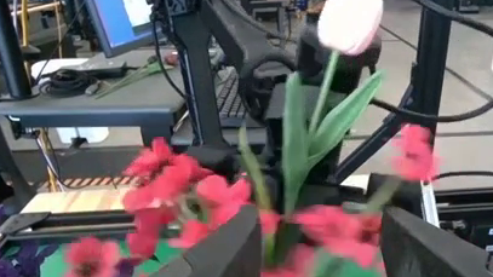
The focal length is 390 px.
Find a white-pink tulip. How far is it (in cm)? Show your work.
Pixel: (350, 17)
Endpoints: (326, 4), (378, 26)
Size in the image = √((378 - 326)² + (26 - 4)²) = 56 px
Physical size ≈ 4.3 cm
Depth = focal length · physical size / size in the image = 390 · 4.3 / 56 = 29.9 cm
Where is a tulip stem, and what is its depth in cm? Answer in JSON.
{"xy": [334, 53], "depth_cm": 29.6}
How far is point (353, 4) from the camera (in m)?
0.289
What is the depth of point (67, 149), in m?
2.959
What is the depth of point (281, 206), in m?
0.299
